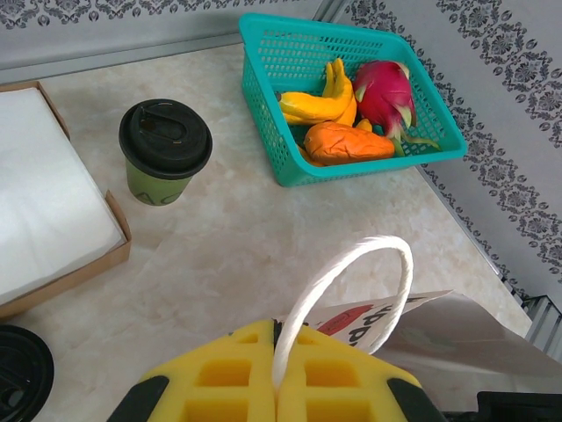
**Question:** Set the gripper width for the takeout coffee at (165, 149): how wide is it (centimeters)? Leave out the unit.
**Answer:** 8.5

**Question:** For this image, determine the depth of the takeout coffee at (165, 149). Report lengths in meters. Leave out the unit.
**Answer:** 0.320

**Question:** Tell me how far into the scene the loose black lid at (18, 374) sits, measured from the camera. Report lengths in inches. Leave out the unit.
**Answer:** 11.4

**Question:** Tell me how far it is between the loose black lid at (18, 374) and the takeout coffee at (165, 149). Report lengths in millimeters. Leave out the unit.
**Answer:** 230

